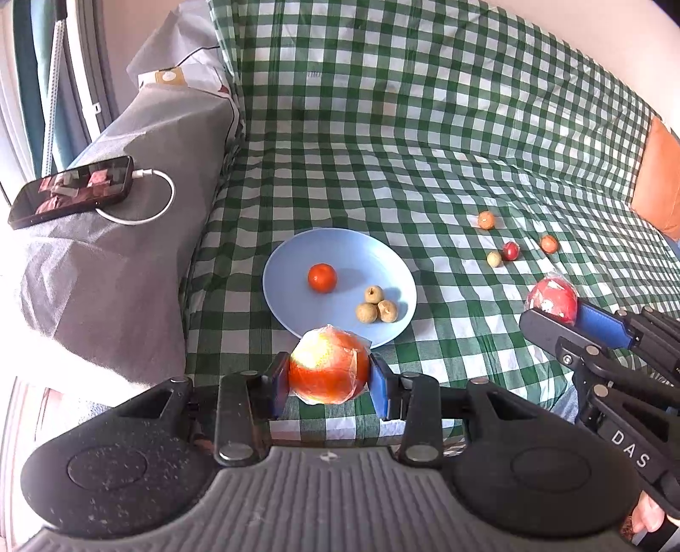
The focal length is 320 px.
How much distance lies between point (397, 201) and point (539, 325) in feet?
1.505

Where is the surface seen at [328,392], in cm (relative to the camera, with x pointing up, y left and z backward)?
(-4.6, 0.1, -12.6)

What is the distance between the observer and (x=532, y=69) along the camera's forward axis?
564 millimetres

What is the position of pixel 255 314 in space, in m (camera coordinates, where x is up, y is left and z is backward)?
(-0.040, 0.093, -0.380)

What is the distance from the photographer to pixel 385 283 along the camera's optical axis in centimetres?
43.2

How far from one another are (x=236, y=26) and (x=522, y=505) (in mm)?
775

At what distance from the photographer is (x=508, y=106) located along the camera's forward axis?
63.8 centimetres

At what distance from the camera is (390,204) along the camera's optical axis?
553 millimetres

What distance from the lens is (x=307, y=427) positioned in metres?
0.315

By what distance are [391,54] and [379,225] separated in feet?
1.383

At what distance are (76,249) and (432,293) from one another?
0.440 meters

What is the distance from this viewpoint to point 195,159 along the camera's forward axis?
397 mm

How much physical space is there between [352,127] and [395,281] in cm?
44.2

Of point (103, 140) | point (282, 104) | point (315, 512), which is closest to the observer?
point (315, 512)

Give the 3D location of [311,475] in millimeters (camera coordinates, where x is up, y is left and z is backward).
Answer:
(-37, 4, -53)

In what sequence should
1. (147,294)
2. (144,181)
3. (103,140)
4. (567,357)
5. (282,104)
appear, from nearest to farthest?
(567,357) < (147,294) < (144,181) < (103,140) < (282,104)

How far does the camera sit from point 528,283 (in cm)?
48.0

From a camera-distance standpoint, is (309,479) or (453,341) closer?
(309,479)

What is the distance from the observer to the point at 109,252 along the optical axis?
0.238 meters

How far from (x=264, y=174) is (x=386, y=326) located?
1.212 feet

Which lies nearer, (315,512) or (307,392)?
(315,512)

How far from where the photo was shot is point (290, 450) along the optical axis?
0.198 feet

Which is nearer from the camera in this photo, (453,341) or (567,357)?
(567,357)
